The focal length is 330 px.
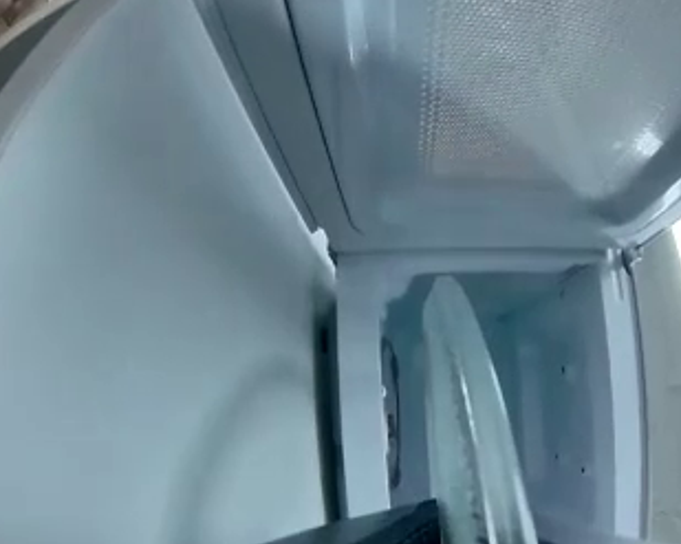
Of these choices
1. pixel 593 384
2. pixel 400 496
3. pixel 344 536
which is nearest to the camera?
pixel 344 536

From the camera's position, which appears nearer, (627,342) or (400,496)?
(627,342)

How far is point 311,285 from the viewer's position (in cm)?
25.3

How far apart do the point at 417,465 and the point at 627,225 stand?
41.0 centimetres

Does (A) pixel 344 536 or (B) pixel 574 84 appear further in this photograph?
(B) pixel 574 84

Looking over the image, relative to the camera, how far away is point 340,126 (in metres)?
0.14

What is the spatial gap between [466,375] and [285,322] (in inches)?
5.22

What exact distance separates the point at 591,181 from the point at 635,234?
0.231ft

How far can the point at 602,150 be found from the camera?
5.10 inches

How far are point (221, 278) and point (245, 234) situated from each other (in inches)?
1.19

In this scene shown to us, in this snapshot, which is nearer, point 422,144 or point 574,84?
point 574,84

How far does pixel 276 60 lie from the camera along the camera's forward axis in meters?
0.11

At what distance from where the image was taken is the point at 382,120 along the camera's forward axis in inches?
5.42

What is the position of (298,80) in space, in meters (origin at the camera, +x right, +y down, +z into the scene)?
(-0.018, -0.068, 0.119)

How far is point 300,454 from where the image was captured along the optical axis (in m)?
0.19

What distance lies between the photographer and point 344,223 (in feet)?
0.67

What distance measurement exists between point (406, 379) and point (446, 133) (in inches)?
15.05

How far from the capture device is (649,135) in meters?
0.11

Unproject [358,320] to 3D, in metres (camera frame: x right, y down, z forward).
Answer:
(0.011, 0.033, 0.232)

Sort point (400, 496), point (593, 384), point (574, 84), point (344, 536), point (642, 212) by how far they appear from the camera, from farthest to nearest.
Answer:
1. point (400, 496)
2. point (593, 384)
3. point (642, 212)
4. point (574, 84)
5. point (344, 536)

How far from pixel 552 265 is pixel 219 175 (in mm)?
228

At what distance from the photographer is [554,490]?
28.5 centimetres

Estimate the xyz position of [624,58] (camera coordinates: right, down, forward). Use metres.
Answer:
(0.095, -0.087, 0.087)
